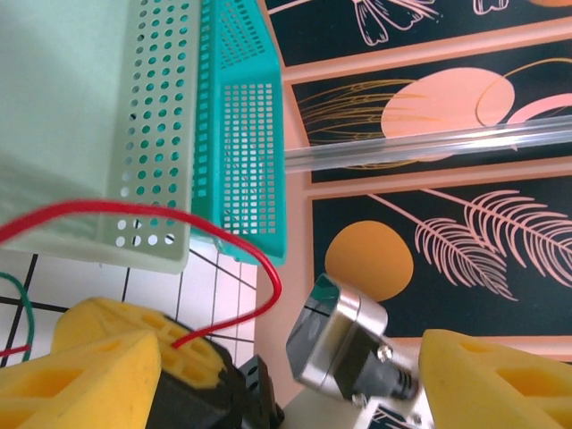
Operator: Estimate the left/right move needed to align the gripper with the white basket at (78, 67). Measure in inches.
Robot: About 6.9 in left, I think.
Operator: How far forward, along the gripper's axis, is the white basket at (78, 67) from the tips of the jaws? Measure in inches.
Robot: About 9.8 in.
Operator: on the wrist cam picture how far up or down is the white basket at (78, 67) from where the fingers aim
Measure in inches.
Robot: That's 2.1 in up, gripper frame.
